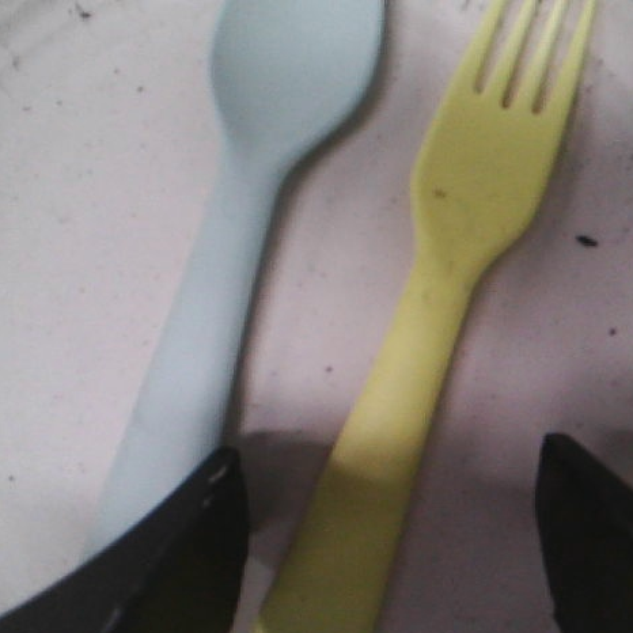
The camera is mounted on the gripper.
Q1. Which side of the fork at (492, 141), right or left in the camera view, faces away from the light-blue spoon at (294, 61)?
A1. right

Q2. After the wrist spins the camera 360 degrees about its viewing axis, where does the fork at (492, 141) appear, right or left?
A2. right

